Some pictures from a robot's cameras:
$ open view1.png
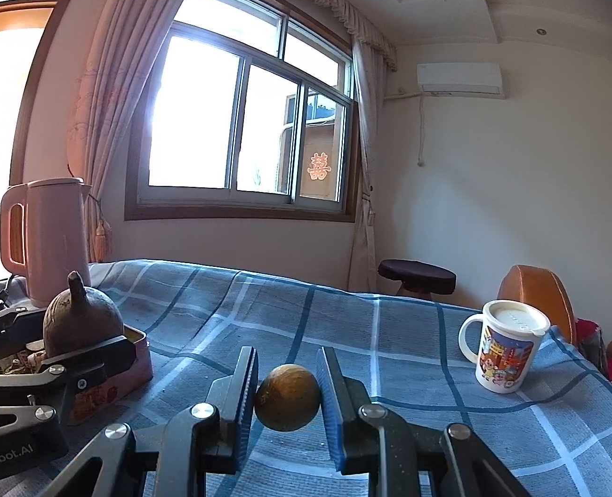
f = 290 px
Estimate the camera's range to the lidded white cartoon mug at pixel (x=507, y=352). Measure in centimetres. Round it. Estimated at 26 centimetres.
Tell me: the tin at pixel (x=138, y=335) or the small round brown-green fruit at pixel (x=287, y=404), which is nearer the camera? The small round brown-green fruit is the nearer one.
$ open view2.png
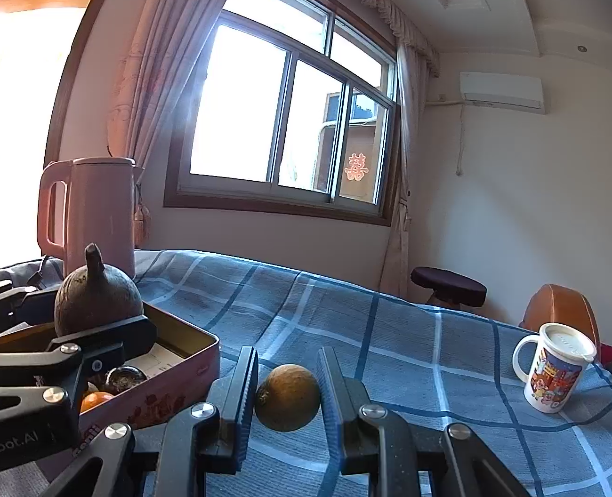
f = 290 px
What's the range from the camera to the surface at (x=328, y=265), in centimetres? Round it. Depth: 195 centimetres.
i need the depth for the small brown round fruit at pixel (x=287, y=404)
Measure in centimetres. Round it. 9 centimetres.
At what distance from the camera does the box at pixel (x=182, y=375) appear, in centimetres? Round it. Depth: 20 centimetres.
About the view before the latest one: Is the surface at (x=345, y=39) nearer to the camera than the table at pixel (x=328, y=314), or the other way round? I'd say the table at pixel (x=328, y=314).
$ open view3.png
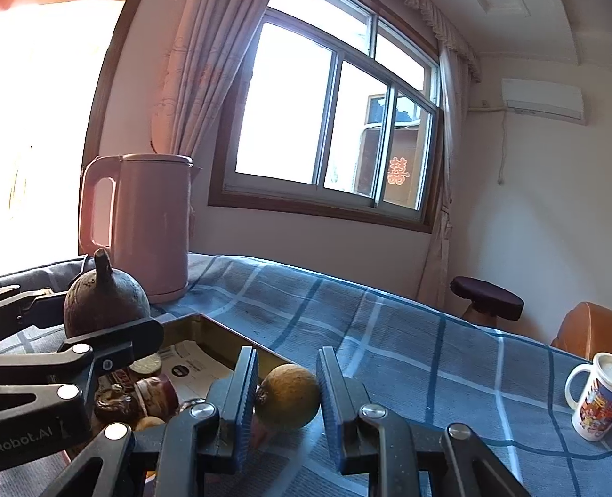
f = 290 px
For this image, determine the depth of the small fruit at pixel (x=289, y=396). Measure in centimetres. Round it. It's about 9 centimetres away.
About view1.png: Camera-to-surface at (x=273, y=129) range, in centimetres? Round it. Maybe 178 centimetres.
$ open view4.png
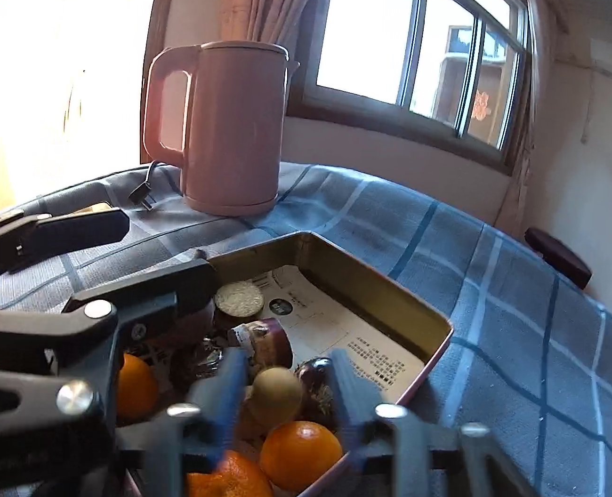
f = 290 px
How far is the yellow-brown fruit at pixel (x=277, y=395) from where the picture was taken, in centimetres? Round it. Roughly 11 centimetres from the viewpoint.
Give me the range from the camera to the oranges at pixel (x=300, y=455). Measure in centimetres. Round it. Looks like 9 centimetres.
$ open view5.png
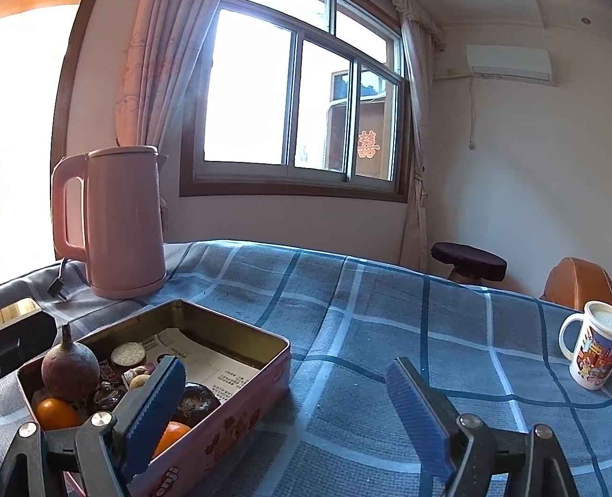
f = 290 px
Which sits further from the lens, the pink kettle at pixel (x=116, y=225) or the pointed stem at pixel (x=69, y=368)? The pink kettle.
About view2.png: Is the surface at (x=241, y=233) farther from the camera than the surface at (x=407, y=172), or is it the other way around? The surface at (x=407, y=172) is the farther one.
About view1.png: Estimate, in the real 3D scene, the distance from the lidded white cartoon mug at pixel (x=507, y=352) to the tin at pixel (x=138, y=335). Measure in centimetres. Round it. I get 41 centimetres.
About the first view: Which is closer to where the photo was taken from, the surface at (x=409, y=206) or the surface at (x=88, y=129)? Looks like the surface at (x=88, y=129).
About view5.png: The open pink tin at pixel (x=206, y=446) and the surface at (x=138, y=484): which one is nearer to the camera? It's the surface at (x=138, y=484).
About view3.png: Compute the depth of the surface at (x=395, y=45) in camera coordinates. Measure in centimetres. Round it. The depth is 177 centimetres.
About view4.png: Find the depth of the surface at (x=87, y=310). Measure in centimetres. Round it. The camera is 5 centimetres from the surface at (x=87, y=310).
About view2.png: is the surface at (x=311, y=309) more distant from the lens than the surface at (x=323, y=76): no
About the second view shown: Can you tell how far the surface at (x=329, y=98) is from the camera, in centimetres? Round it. It's 178 centimetres away.
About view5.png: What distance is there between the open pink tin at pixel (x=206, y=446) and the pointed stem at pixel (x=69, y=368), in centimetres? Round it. Roughly 11 centimetres in a straight line.
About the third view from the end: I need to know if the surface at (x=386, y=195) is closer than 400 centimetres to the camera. yes
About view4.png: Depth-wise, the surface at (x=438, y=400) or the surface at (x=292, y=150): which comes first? Closer: the surface at (x=438, y=400)
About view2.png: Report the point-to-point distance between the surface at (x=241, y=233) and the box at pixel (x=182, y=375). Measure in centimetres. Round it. About 125 centimetres.
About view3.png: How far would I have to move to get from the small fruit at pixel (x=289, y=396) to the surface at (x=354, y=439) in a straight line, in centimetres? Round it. About 3 centimetres apart.
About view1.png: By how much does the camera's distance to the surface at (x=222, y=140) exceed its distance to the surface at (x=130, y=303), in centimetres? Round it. Approximately 110 centimetres.
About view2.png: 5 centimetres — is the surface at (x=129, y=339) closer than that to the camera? no
